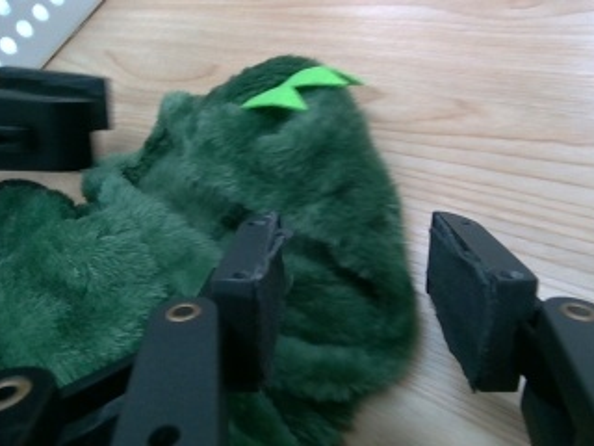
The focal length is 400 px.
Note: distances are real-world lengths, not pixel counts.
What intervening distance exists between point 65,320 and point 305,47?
0.148 metres

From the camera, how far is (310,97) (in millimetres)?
122

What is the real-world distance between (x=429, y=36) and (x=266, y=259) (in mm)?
133

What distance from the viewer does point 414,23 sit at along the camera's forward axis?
0.169 m

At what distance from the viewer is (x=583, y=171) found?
11.3 centimetres

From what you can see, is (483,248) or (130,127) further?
(130,127)

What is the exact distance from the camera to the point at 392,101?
15.3 cm

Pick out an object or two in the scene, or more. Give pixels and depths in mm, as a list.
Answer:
- green tag [284,93]: 133 mm
- plush [340,279]: 98 mm

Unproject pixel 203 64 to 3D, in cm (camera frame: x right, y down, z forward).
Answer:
(-4.8, -8.2, 21.3)

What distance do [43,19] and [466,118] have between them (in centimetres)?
27.7

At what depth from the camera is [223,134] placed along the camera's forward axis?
129 mm

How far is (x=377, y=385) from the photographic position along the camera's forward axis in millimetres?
106

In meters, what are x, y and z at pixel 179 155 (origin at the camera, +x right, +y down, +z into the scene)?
(-0.039, -0.023, 0.137)

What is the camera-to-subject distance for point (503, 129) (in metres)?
0.129

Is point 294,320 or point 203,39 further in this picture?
point 203,39

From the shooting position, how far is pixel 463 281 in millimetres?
76

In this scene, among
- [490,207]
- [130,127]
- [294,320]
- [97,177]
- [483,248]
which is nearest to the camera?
[483,248]
